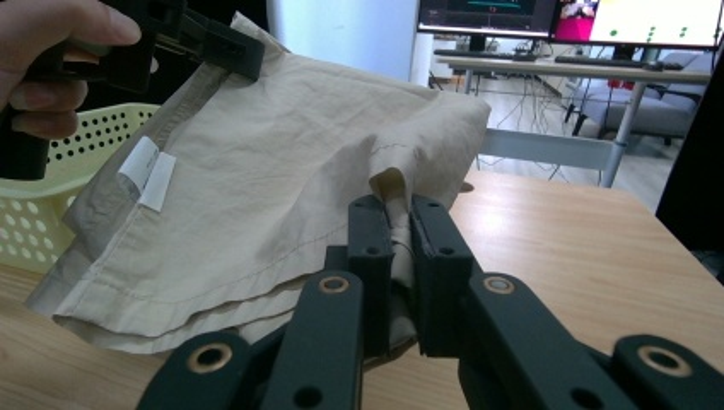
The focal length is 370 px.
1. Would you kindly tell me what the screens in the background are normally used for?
Displaying computer images and information
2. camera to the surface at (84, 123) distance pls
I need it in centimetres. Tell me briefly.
48.1 centimeters from the camera.
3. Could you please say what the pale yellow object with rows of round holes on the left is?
A plastic basket
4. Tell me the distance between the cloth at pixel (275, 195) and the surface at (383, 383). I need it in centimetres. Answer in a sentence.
It comes to 13.3 centimeters.
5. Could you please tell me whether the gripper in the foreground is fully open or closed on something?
Closed on some fabric
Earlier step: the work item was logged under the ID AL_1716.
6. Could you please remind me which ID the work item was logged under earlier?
The work item was logged under the ID AL_1716.
